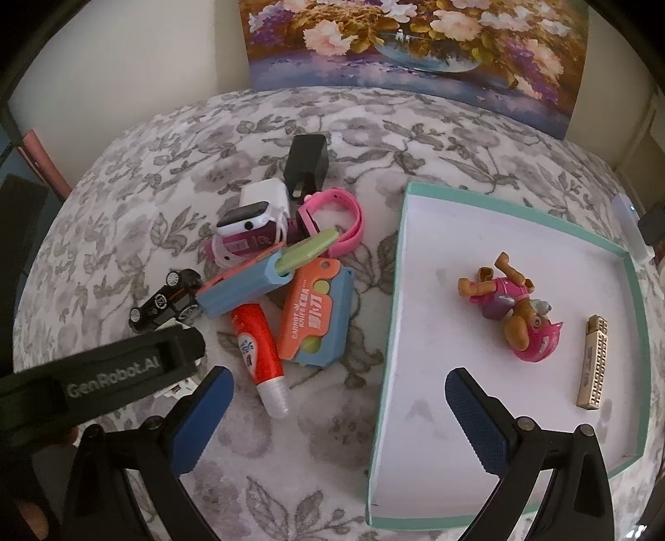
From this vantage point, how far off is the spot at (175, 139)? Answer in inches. 12.5
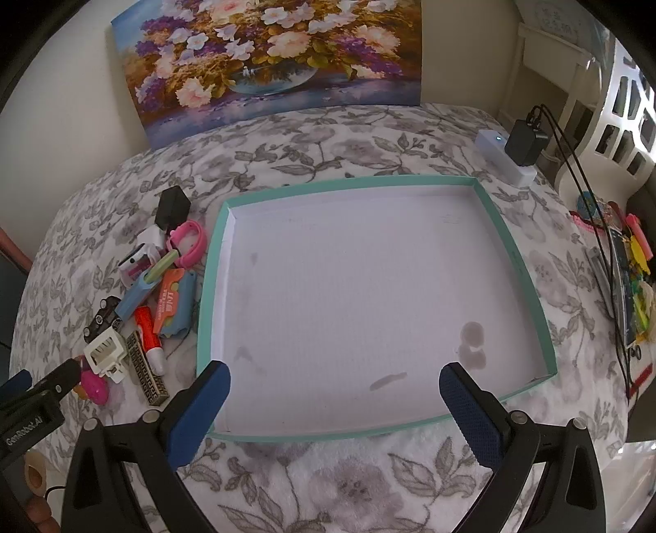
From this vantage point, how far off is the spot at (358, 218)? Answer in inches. 10.1
